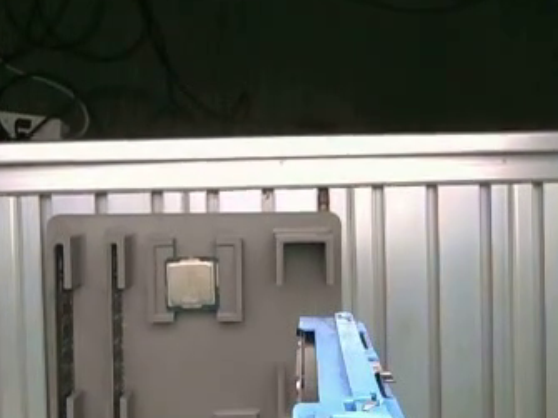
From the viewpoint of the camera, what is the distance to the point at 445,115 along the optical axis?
4.276 feet

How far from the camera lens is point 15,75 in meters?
1.30

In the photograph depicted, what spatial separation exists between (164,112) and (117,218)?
2.829 feet

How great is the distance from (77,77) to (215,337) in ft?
3.17

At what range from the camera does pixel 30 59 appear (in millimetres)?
1303

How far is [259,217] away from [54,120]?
0.95 metres

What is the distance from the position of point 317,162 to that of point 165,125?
2.853 feet

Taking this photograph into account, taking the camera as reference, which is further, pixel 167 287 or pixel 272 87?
pixel 272 87

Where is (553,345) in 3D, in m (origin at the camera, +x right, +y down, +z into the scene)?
(0.204, 0.101, 0.478)

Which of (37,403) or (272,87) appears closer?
(37,403)

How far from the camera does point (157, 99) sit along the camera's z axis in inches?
51.18

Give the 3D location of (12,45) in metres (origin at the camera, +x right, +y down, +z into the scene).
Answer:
(-0.517, -0.318, 1.304)

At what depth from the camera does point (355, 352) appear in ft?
0.62

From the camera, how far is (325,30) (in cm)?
129.7

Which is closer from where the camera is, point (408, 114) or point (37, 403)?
point (37, 403)

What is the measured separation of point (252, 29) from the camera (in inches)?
51.03

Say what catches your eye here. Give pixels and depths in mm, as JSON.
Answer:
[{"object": "square silver chip", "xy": [192, 282], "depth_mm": 457}, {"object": "grey moulded tray", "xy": [199, 377], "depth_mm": 469}]

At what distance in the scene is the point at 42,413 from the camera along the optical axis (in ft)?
1.57
